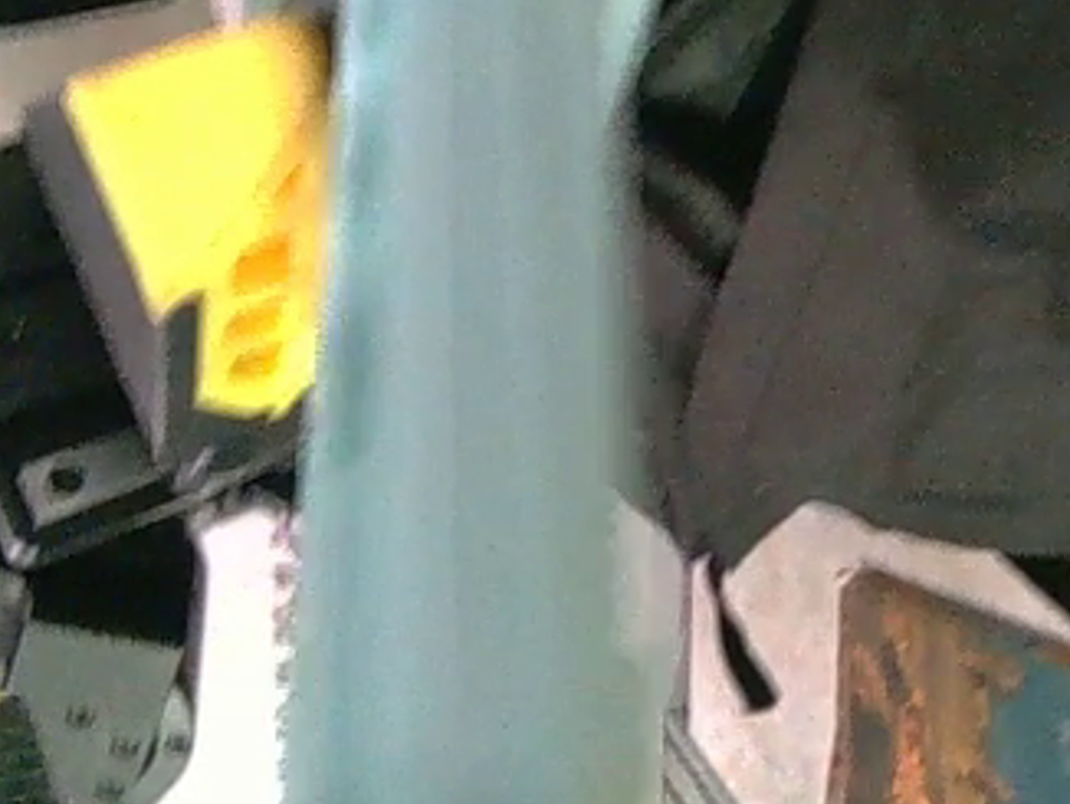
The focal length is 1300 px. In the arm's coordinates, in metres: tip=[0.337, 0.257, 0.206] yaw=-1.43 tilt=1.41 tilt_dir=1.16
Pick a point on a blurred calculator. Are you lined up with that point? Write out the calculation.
Blurred calculator: at (464, 293)
Where the gripper would land if lowered vertically: right of the picture
Error right in the picture ≈ 0.014 m, after correcting for the viewing angle (in raw pixels, the point is left of the landing spot)
Error up in the picture ≈ 0.033 m
Picture right, in the arm's axes = (cos(yaw), sin(yaw)) = (cos(-1.43), sin(-1.43)) = (0.140, -0.990)
Picture up, in the arm's axes = (-sin(yaw), cos(yaw)) = (0.990, 0.140)
Move = error right * picture right + error up * picture up = 0.014 * (0.140, -0.990) + 0.033 * (0.990, 0.140) = (0.035, -0.009) m
New position = tip + move = (0.337, 0.257) + (0.035, -0.009) = (0.372, 0.248) m
Distance to move = sqrt(0.035^2 + (-0.009)^2) = 0.036 m
Lined up (within 0.02 m)? 0.036 >= 0.02, so no
